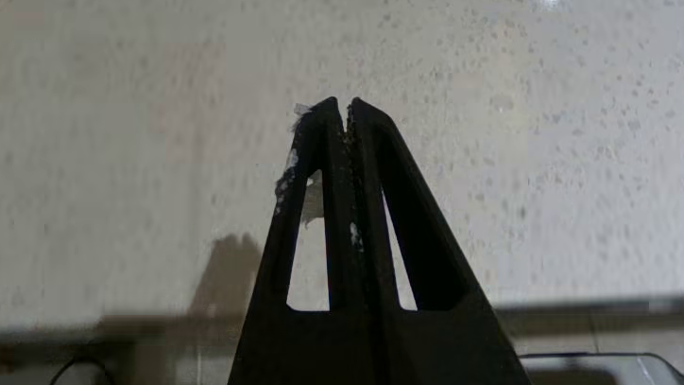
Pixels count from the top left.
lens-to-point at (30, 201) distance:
0.25 m
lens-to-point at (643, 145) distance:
0.28 m
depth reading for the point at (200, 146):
0.26 m
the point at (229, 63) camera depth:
0.28 m
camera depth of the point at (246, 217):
0.25 m
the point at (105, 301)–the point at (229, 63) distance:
0.12 m
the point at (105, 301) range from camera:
0.24 m
